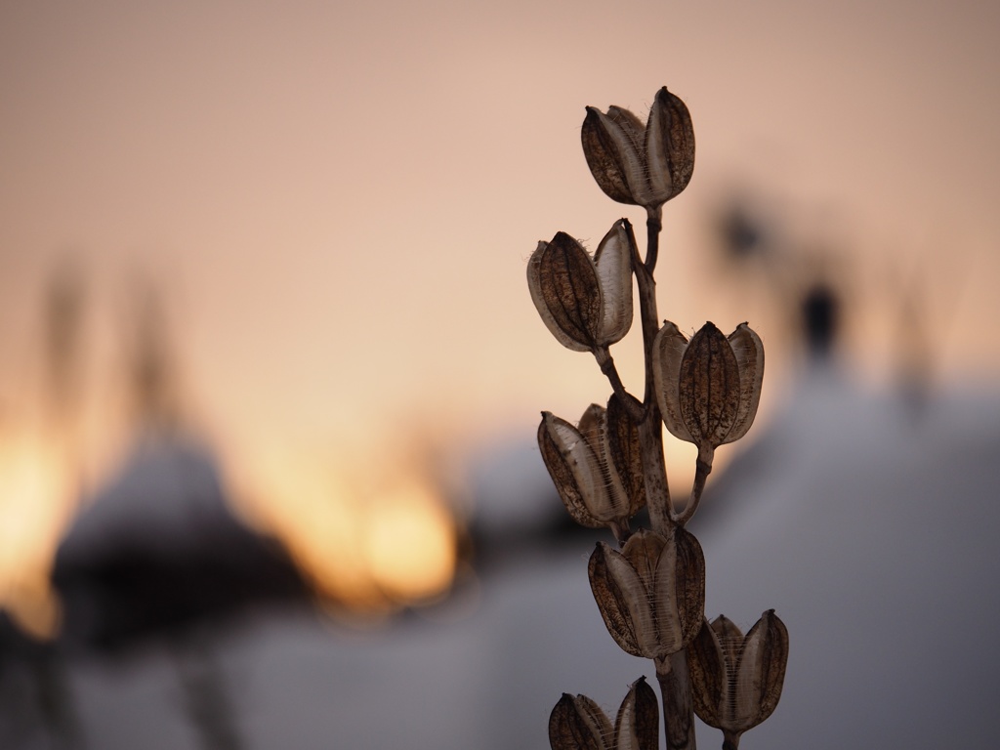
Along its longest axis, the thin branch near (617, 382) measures 2 centimeters.
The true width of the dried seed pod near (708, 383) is 2 centimeters.
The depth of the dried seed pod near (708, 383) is 27 centimeters.
